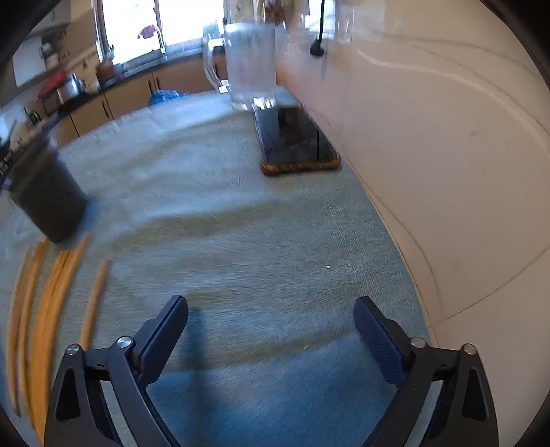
Taking depth into account, the dark phone at [295, 140] and the cloth at [241, 233] are 12.5 cm apart.
Going straight from point [386, 130] to point [349, 364] covers 34.0 cm.
Of the dark phone at [295, 140] and the cloth at [241, 233], the one farther from the camera is the dark phone.
